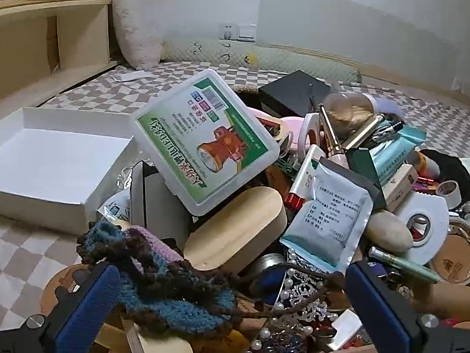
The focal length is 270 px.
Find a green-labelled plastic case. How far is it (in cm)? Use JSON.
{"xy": [207, 136], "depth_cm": 20.4}
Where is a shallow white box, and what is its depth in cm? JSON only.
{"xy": [32, 163], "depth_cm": 36.8}
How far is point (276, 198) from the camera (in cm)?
21.1
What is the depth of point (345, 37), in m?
1.045
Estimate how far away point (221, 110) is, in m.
0.211
